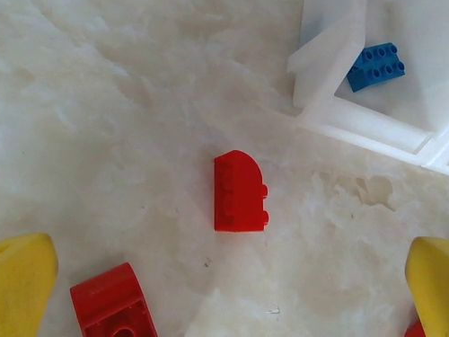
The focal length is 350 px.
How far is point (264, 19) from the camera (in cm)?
28.9
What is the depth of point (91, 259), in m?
0.195
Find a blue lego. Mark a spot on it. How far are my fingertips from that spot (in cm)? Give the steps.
Where the fingertips would meet: at (231, 253), depth ≈ 9.4 cm
Blue lego: at (379, 65), depth ≈ 29.6 cm
Forward = object depth − fingertip depth = 29.6 − 9.4 = 20.2 cm
Right of the fingertips ≈ 12.6 cm
Down from the fingertips ≈ -8.4 cm
Total distance = √(forward² + right² + down²) = √(20.2² + 12.6² + (-8.4)²) = 25.2 cm
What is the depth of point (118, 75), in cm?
22.8
